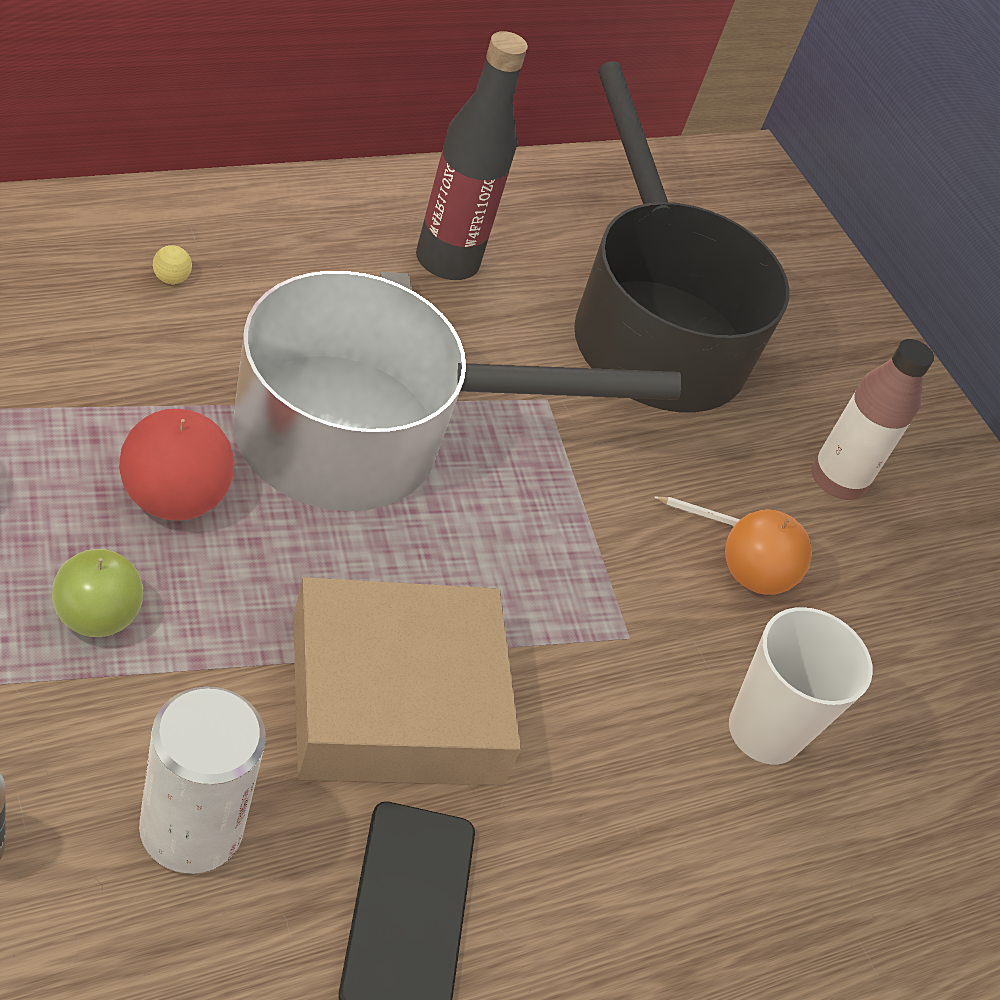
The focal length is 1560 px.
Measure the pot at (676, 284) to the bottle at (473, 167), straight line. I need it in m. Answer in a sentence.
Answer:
The distance of the pot at (676, 284) from the bottle at (473, 167) is about 0.25 m.
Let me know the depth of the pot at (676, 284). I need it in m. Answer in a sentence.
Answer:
The distance between the lens and the pot at (676, 284) is 1.46 m.
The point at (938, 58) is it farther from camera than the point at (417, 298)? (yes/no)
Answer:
yes
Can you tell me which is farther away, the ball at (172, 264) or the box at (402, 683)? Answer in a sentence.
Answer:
Comparing how far the ball at (172, 264) and the box at (402, 683) are from the camera, the farther is the ball.
